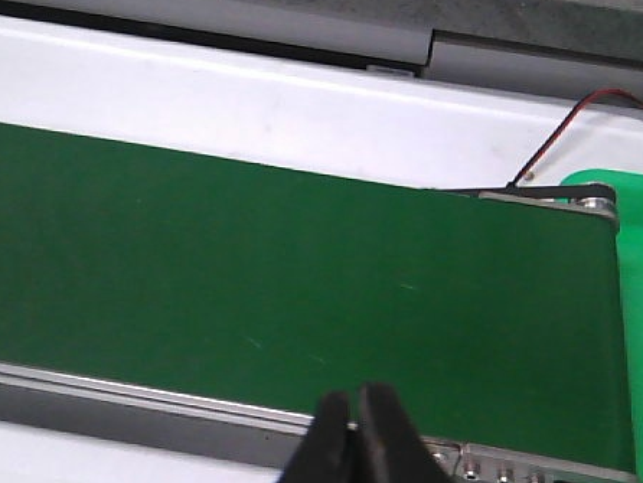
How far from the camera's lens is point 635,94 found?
1.790ft

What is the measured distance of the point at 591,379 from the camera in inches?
12.99

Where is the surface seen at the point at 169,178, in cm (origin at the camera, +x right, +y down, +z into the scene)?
(-8.4, -3.5, 40.0)

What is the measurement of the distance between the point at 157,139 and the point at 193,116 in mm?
34

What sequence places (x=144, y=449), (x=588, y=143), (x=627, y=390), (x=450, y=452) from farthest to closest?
(x=588, y=143) > (x=144, y=449) > (x=627, y=390) > (x=450, y=452)

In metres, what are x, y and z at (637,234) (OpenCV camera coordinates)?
(0.213, -0.005, 0.472)

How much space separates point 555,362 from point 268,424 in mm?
139

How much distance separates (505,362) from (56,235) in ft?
0.77

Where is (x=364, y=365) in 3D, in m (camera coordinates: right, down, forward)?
(0.020, 0.058, 0.333)

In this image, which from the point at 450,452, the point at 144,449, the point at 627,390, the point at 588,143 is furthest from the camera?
the point at 588,143

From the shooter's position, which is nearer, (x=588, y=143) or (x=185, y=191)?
(x=185, y=191)

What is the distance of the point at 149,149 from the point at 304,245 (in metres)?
0.11

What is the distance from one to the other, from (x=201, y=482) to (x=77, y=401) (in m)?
0.07

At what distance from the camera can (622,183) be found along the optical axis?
46.1cm

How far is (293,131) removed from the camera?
52.4 centimetres

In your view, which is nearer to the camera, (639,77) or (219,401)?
(219,401)

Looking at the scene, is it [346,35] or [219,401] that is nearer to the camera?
[219,401]

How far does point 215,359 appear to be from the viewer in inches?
13.07

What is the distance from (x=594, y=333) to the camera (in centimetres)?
34.6

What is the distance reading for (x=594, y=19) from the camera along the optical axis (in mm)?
486

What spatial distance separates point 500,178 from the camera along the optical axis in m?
0.50

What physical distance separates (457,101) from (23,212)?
1.071 ft

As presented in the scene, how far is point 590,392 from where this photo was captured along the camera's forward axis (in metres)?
0.33
